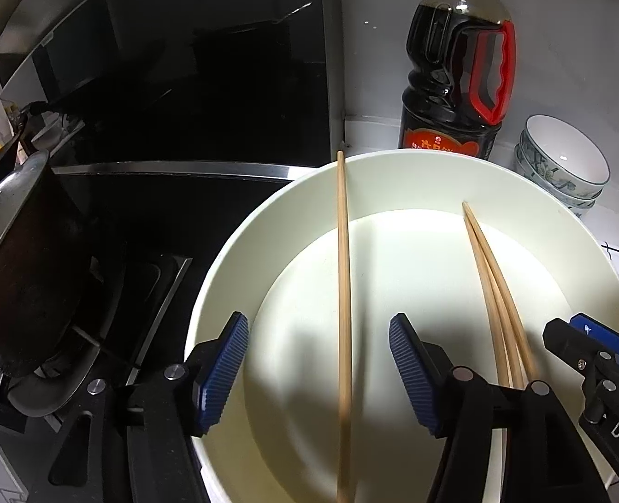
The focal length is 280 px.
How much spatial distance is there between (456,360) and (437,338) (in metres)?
0.02

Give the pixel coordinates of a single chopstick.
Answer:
(343,306)

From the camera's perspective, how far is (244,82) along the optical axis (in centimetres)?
24.5

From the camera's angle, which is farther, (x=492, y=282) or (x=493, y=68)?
(x=493, y=68)

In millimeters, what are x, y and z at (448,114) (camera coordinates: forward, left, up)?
(198, -116, 115)

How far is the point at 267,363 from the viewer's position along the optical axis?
17.0 centimetres

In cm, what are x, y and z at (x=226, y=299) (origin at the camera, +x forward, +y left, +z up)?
(15.6, 4.8, -2.8)

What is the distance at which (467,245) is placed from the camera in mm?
210

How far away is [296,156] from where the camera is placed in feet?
1.00

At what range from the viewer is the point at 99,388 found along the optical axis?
0.06 metres

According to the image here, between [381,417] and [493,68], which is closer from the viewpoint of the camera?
[381,417]

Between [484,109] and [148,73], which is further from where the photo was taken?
[148,73]

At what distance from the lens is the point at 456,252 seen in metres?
0.21

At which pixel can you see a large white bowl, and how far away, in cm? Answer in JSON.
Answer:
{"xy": [276, 200], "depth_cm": 17.9}

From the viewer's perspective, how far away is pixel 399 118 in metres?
0.31

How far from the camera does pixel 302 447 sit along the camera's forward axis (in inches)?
5.35

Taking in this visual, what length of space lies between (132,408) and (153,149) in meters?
0.39

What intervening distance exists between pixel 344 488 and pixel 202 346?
10.7 centimetres

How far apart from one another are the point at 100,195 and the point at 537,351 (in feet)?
1.90
